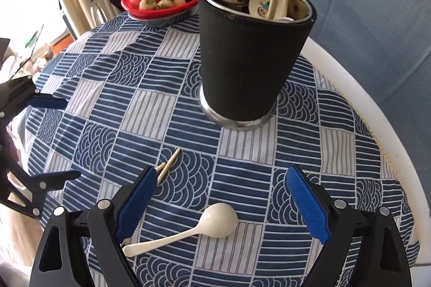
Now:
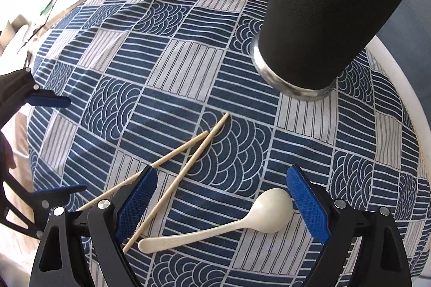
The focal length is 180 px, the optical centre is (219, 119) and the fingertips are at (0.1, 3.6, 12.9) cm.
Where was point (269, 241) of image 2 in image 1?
[222, 245]
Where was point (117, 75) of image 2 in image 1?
[98, 121]
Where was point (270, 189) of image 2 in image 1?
[215, 204]
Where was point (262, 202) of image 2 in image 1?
[210, 214]
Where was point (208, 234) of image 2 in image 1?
[172, 239]
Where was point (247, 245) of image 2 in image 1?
[204, 248]
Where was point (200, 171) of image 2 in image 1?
[162, 193]
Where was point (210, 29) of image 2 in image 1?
[166, 78]
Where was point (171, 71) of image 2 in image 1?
[137, 117]
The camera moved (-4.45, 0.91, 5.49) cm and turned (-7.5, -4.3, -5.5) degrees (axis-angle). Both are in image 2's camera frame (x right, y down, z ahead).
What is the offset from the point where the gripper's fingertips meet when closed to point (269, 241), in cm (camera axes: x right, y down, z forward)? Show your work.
Match in image 1: (222, 245)
Lens distortion: too large to triangulate
Depth: about 13.7 cm
Right of the camera: about 4.8 cm
Down from the camera: about 11.7 cm
From the fingertips = (right, down, depth) - fingertips = (4.8, 11.7, 13.7) - (0.1, 3.6, 12.9) = (4.7, 8.1, 0.8) cm
Between the fingers? no
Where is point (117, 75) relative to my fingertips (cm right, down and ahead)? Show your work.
Match in image 1: (98, 121)
Lens distortion: too large to triangulate
Depth: about 19.4 cm
Right of the camera: about -12.7 cm
Down from the camera: about -5.5 cm
From the fingertips = (right, down, depth) - fingertips = (-12.7, -5.5, 19.4) - (0.1, 3.6, 12.9) = (-12.8, -9.1, 6.5) cm
Between the fingers? no
